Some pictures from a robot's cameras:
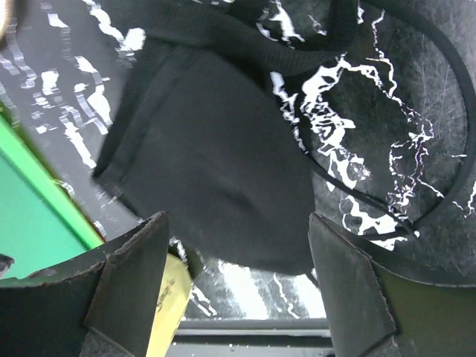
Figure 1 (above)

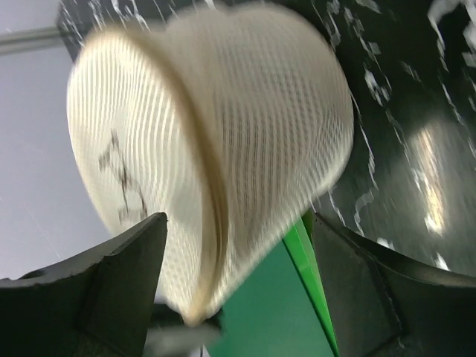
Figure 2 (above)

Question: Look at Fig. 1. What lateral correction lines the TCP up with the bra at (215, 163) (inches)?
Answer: Left by 0.6 inches

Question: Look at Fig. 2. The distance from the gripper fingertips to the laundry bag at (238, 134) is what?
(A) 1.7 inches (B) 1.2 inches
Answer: (A) 1.7 inches

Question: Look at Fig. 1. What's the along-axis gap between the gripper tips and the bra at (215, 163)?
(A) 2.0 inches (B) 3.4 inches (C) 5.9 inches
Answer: (A) 2.0 inches

